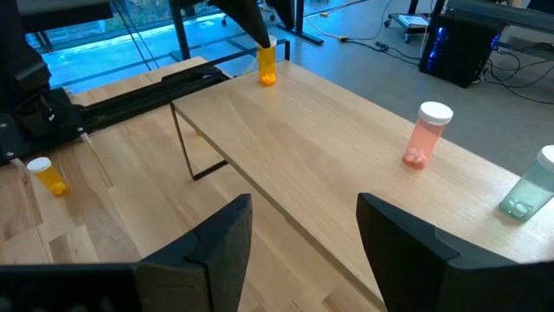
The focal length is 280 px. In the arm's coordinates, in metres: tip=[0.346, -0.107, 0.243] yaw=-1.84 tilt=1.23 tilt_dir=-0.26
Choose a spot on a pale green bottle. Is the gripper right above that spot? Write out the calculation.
Pale green bottle: at (529, 187)
Going straight down, the gripper lands: below the picture
Offset right in the picture ≈ 0.181 m
Offset up in the picture ≈ 0.079 m
Picture right, in the arm's axes = (cos(yaw), sin(yaw)) = (cos(-1.84), sin(-1.84)) = (-0.266, -0.964)
Picture up, in the arm's axes = (-sin(yaw), cos(yaw)) = (0.964, -0.266)
Move = offset right * picture right + offset up * picture up = 0.181 * (-0.266, -0.964) + 0.079 * (0.964, -0.266) = (0.028, -0.195) m
Goal = tip + move = (0.346, -0.107) + (0.028, -0.195) = (0.374, -0.302) m
Distance to move = sqrt(0.028^2 + (-0.195)^2) = 0.197 m
Lined up (within 0.02 m)? 0.197 >= 0.02, so no
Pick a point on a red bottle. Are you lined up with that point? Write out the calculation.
Red bottle: at (426, 134)
Going straight down, the gripper lands: below the picture
Offset right in the picture ≈ 0.118 m
Offset up in the picture ≈ 0.134 m
Picture right, in the arm's axes = (cos(yaw), sin(yaw)) = (cos(-1.84), sin(-1.84)) = (-0.266, -0.964)
Picture up, in the arm's axes = (-sin(yaw), cos(yaw)) = (0.964, -0.266)
Move = offset right * picture right + offset up * picture up = 0.118 * (-0.266, -0.964) + 0.134 * (0.964, -0.266) = (0.098, -0.149) m
Goal = tip + move = (0.346, -0.107) + (0.098, -0.149) = (0.444, -0.256) m
Distance to move = sqrt(0.098^2 + (-0.149)^2) = 0.178 m
Lined up (within 0.02 m)? 0.178 >= 0.02, so no
